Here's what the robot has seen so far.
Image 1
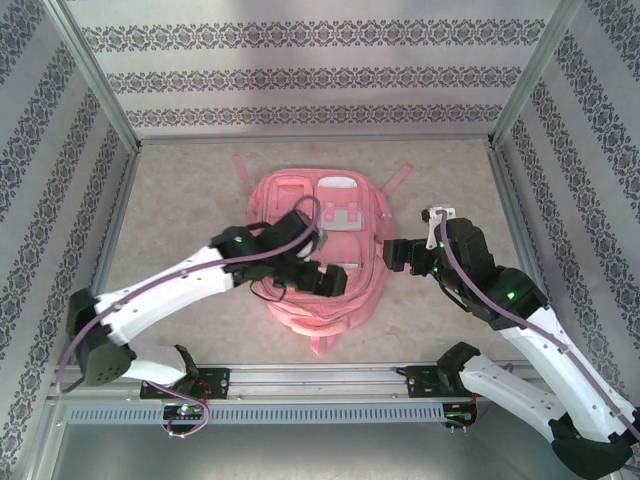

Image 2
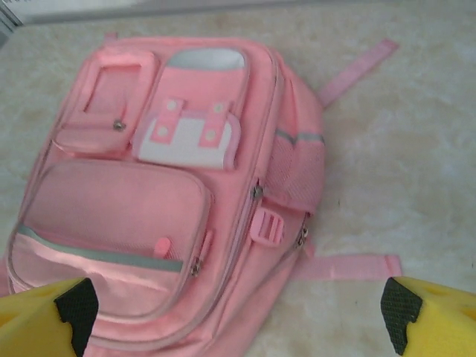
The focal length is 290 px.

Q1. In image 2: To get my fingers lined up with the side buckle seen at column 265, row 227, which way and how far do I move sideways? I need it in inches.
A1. 1.1 to the right

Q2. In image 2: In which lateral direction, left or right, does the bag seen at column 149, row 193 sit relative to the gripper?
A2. left

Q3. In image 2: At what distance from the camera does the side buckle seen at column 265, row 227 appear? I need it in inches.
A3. 11.3

